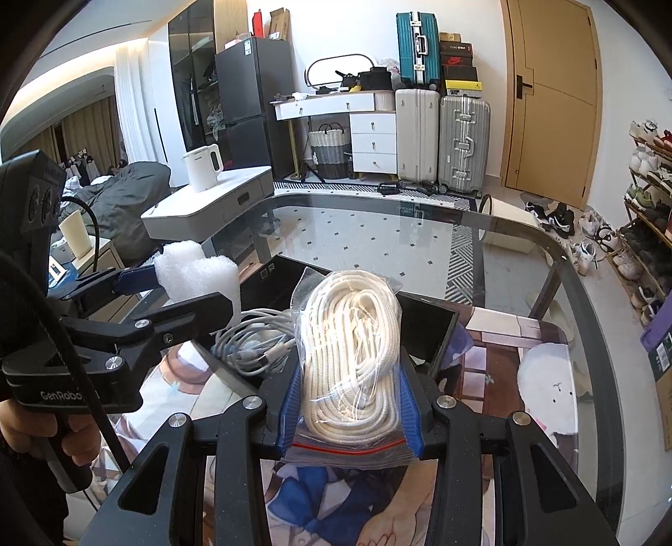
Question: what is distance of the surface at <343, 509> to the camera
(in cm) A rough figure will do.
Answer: 13 cm.

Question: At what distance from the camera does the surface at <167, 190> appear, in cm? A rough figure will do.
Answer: 144 cm.

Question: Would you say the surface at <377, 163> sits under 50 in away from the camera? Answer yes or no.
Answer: No.

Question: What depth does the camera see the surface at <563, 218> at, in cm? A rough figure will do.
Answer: 120 cm.

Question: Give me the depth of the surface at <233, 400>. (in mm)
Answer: 205 mm.

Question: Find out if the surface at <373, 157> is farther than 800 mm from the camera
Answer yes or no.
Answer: Yes.

